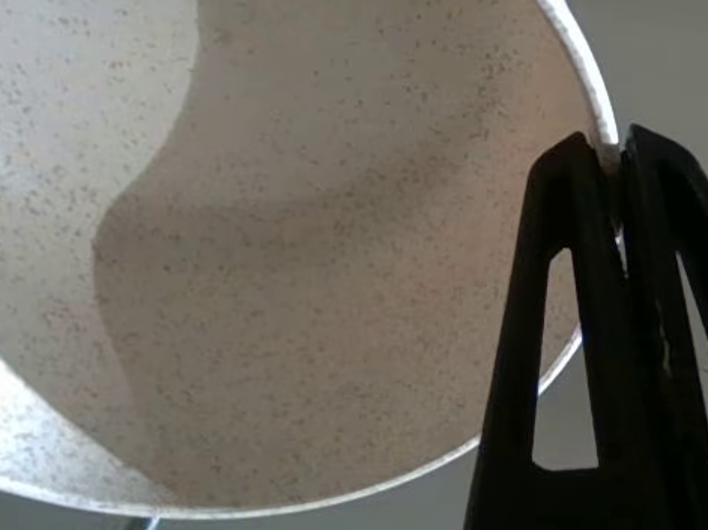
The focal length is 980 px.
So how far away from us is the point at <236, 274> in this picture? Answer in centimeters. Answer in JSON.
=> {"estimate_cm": 17.9}
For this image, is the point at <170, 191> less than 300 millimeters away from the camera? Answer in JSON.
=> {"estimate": true}
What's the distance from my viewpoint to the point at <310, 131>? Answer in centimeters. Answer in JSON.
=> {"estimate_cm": 17.2}
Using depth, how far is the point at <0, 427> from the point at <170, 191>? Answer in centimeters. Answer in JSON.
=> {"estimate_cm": 4.7}
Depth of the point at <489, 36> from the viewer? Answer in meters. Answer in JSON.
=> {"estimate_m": 0.148}
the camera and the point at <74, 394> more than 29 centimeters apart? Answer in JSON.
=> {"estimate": false}
